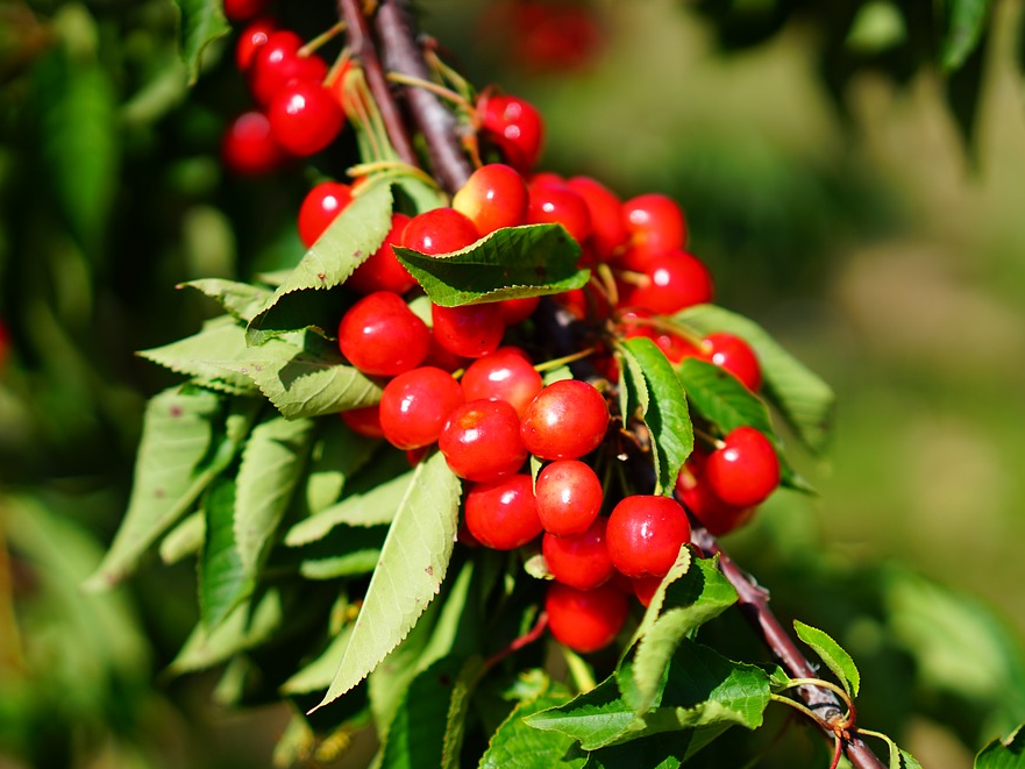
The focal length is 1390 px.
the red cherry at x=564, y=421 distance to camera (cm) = 31.9
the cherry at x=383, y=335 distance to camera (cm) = 33.5
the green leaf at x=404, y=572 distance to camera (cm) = 33.1
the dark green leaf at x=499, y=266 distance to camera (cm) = 32.4
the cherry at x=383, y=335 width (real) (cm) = 2.0
